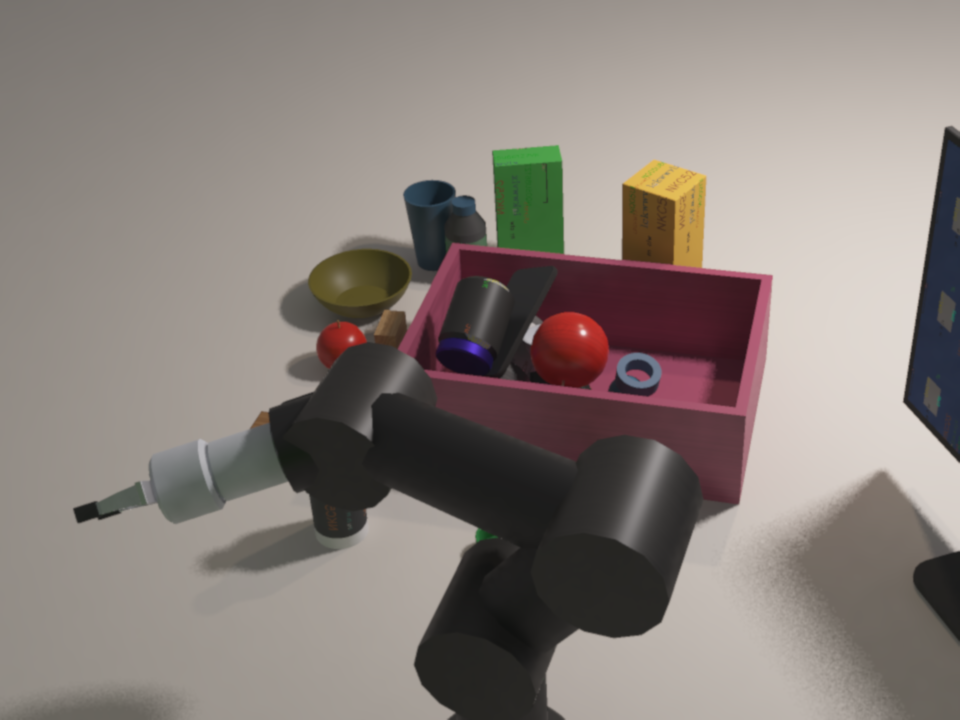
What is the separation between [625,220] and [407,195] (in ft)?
1.065

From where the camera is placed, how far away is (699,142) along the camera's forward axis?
217.9 cm

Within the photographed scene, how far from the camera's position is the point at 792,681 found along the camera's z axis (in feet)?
4.443

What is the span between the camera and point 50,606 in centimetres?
148.1

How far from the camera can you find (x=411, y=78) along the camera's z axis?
240.1 cm

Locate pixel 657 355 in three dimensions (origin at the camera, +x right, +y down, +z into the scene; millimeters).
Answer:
(212, -5, 1760)

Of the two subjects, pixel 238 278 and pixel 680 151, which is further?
pixel 680 151

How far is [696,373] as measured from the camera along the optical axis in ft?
5.667

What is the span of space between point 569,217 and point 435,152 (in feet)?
0.911

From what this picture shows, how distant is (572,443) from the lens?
155.8cm

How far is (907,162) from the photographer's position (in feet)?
6.891

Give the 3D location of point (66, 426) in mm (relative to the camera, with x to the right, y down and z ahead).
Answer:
(-481, 77, 1714)

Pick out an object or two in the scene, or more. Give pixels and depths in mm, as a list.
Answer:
- bowl (360, 282): 1911 mm

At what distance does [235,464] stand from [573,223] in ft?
2.921

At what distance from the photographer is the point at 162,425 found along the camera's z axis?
5.597 feet

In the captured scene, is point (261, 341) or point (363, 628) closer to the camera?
point (363, 628)

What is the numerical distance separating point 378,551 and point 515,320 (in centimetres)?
30.8

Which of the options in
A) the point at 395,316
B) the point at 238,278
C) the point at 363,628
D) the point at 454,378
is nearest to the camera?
the point at 363,628
